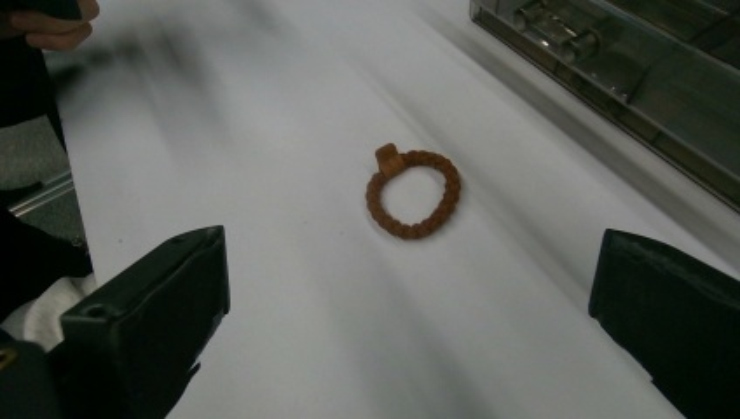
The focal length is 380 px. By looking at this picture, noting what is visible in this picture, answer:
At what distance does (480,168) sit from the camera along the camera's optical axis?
0.708ft

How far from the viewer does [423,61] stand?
0.266m

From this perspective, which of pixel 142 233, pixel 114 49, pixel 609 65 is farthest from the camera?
pixel 114 49

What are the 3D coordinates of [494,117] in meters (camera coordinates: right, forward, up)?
(0.077, 0.233, 0.056)

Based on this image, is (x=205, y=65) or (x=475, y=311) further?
(x=205, y=65)

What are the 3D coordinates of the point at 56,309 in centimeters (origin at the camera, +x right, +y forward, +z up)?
(-25.6, 30.9, -8.3)

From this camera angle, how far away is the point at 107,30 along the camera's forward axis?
0.344 meters

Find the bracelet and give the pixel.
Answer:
(414, 194)

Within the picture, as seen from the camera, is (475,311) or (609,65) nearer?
(609,65)

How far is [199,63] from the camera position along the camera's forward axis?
0.989 ft

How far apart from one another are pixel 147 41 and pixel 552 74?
327mm

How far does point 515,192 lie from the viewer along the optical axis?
0.205m

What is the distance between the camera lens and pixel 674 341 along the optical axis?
0.069m

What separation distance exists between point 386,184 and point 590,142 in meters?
0.118

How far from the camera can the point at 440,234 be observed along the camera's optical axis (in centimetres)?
19.9

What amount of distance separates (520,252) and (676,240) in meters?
0.072

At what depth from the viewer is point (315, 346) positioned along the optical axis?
18.0 cm

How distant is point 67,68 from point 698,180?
1.502 feet
